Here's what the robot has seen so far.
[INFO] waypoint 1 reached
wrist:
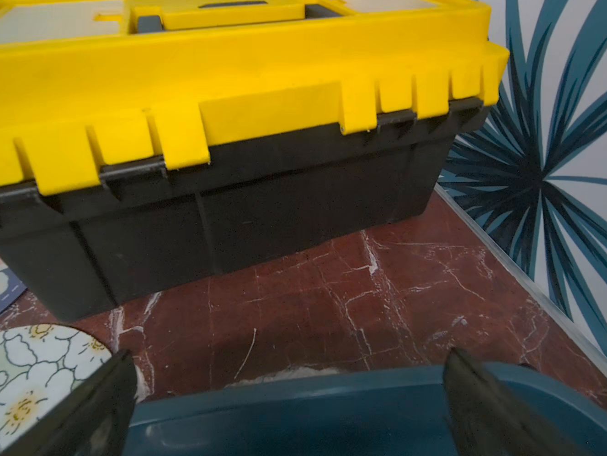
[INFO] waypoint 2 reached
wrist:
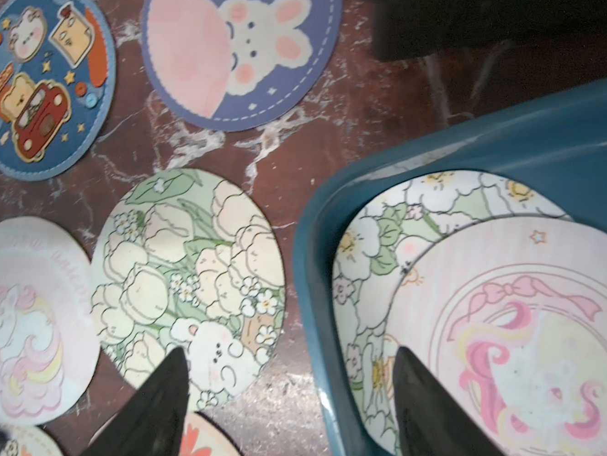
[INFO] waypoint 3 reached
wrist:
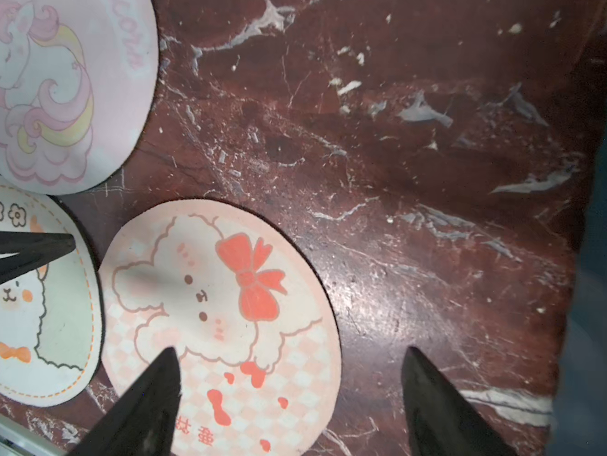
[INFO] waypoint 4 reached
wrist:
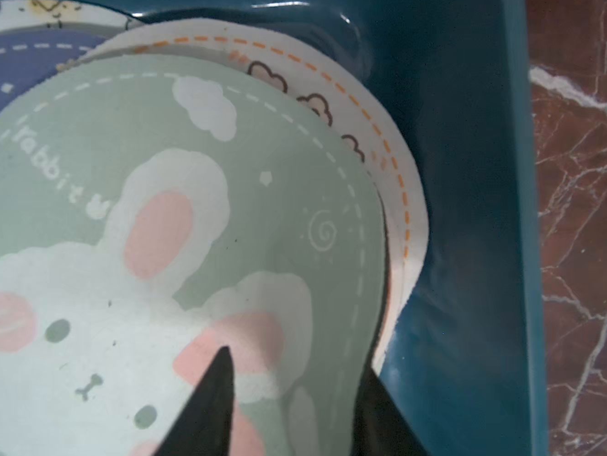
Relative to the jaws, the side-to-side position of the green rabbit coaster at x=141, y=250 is 5.7 centimetres left.
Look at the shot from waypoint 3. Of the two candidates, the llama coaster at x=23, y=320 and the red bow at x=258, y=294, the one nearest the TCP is the red bow.
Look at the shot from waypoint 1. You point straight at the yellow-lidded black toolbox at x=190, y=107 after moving 5.0 centimetres left and 5.2 centimetres up.
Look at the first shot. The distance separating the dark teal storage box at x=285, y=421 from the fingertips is 6.6 centimetres.
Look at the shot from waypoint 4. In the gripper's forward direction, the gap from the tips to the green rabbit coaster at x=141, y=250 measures 3.3 centimetres.
